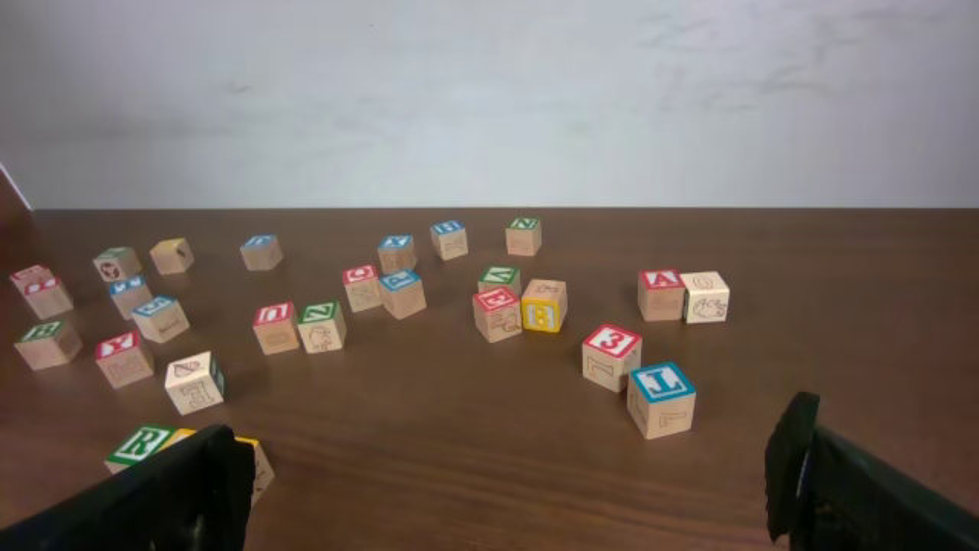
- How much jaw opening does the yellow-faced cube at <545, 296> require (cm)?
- 3.5 centimetres, roughly.
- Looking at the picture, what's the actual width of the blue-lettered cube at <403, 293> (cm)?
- I'd estimate 3.6 centimetres.
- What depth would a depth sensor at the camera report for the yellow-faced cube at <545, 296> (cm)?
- That's 39.9 centimetres.
